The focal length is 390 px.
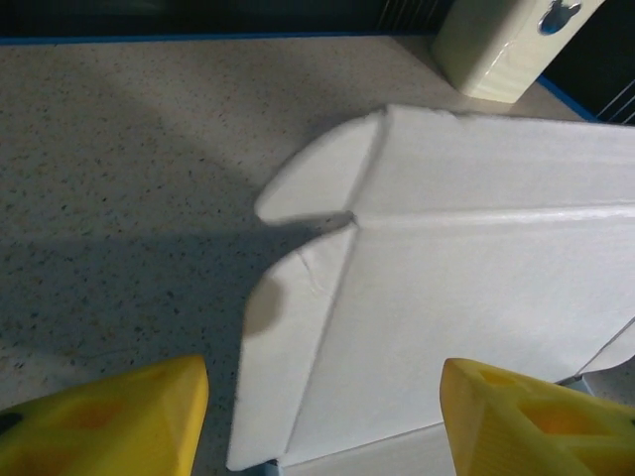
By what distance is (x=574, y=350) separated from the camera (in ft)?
0.719

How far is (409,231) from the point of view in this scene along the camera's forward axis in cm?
10.3

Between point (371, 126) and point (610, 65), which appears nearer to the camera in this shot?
point (371, 126)

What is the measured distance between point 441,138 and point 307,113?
32.1 cm

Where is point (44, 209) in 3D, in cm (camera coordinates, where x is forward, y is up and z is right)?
(23.9, 1.7, -17.1)

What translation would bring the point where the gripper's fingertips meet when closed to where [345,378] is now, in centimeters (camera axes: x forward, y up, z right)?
(5.2, -1.9, 0.9)

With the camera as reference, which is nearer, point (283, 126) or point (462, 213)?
point (462, 213)

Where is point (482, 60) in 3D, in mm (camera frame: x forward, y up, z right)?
(490, 226, 211)

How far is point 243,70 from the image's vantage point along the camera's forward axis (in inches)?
15.64

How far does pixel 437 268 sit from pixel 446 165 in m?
0.039

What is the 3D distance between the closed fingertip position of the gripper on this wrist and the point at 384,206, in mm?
44

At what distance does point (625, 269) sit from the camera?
169mm

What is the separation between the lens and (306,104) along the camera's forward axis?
0.395 meters

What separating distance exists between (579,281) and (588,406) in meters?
0.115

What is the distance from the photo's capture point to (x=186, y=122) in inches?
12.78

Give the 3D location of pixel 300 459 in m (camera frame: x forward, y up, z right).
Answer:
(0.191, -0.111, -0.009)

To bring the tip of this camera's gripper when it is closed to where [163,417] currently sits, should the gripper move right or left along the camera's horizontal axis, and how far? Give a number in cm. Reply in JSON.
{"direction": "left", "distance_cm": 3.0}

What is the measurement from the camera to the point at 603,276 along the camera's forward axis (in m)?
0.166

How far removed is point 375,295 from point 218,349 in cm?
13.7

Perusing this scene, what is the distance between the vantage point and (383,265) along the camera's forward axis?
4.25 inches

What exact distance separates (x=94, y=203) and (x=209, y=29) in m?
0.290

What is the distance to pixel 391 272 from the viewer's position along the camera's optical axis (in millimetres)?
111

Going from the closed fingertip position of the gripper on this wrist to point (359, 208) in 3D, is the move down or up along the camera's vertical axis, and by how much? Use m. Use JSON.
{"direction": "up", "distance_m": 0.041}

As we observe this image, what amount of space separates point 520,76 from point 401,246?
1.724 feet

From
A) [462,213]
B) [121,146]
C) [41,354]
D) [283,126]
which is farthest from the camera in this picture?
[283,126]

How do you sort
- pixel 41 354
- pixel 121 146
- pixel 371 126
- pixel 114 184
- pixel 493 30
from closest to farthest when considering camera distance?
pixel 371 126
pixel 41 354
pixel 114 184
pixel 121 146
pixel 493 30

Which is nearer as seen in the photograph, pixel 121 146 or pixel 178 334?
pixel 178 334
